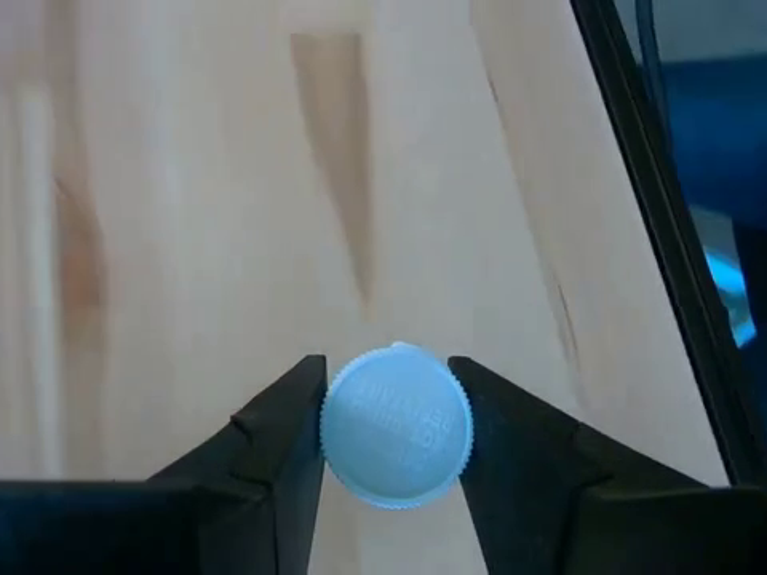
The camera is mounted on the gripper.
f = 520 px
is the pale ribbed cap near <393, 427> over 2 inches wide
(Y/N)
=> N
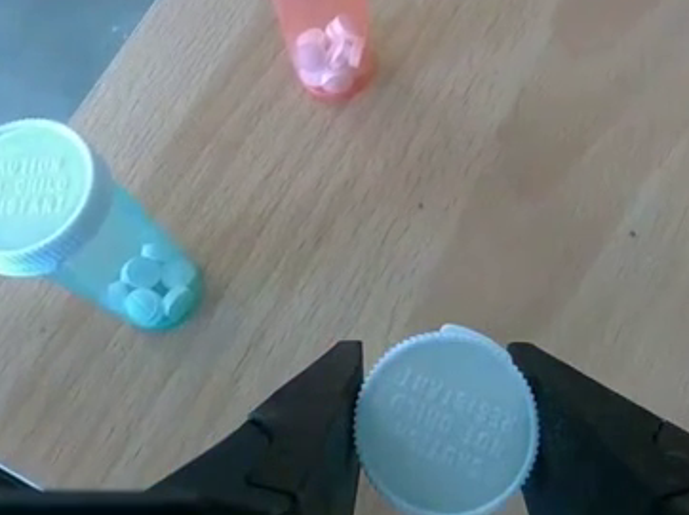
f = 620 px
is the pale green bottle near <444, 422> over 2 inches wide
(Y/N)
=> N
